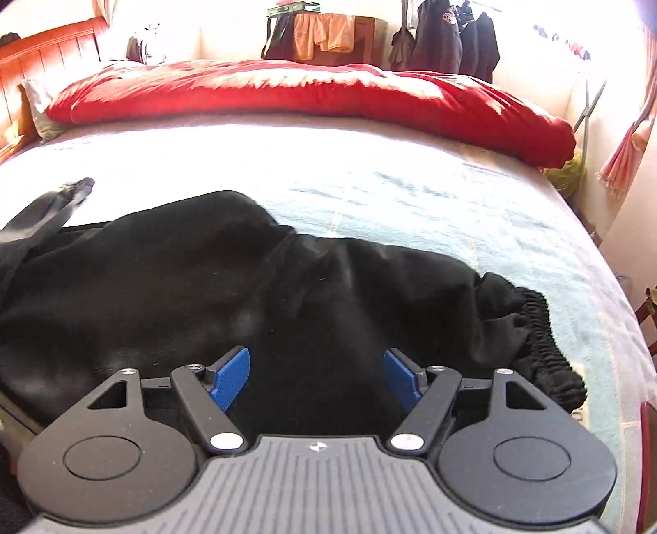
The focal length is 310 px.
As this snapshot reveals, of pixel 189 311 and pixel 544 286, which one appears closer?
pixel 189 311

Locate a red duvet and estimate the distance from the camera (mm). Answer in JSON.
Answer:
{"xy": [312, 95], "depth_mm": 601}

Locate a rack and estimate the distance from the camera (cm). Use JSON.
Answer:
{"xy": [444, 41], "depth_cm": 98.7}

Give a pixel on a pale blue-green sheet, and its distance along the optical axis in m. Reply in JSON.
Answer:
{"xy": [411, 197], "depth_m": 0.380}

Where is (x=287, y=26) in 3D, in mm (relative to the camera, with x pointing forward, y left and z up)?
(1316, 194, 1509)

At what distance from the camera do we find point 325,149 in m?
0.477

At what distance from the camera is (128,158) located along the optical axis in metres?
0.474

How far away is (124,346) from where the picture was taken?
0.189 m

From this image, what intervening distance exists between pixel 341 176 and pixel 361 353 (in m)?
0.288

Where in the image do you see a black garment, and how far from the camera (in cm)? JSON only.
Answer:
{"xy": [214, 288], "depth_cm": 23.1}

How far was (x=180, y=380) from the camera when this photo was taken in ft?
0.273

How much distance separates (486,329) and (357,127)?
0.535m

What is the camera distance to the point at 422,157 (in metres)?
0.492

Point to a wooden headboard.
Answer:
(41, 62)

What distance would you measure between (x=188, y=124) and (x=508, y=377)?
0.766 metres

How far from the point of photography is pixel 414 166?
45.6 centimetres

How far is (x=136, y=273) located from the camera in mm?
234

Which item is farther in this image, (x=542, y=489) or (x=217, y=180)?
(x=217, y=180)

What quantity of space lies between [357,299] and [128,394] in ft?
0.553

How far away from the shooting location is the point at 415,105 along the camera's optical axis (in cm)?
57.2

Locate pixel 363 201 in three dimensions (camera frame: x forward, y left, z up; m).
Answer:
(0.358, -0.052, 0.099)

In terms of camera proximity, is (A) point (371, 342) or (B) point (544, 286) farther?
(B) point (544, 286)
